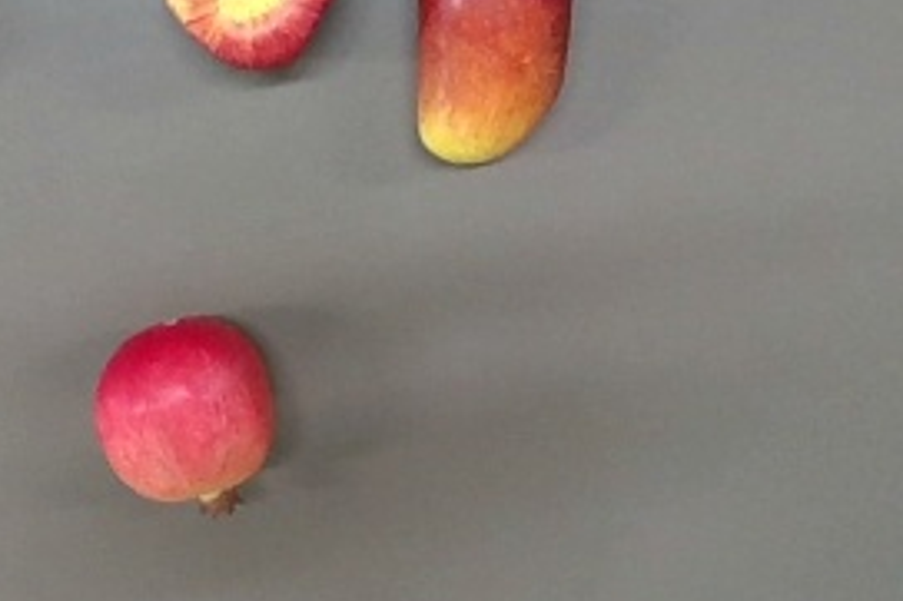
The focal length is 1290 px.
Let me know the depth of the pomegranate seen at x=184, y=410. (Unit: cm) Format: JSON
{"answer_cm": 53.2}

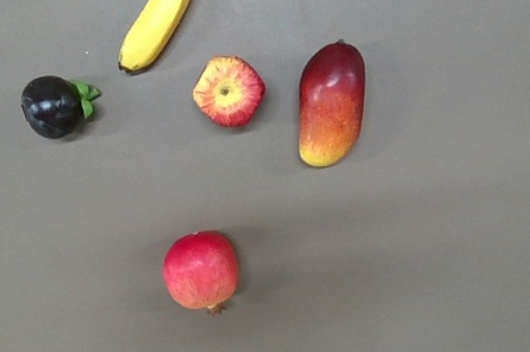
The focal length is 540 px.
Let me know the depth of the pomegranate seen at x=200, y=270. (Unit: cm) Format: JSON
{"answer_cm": 53.2}

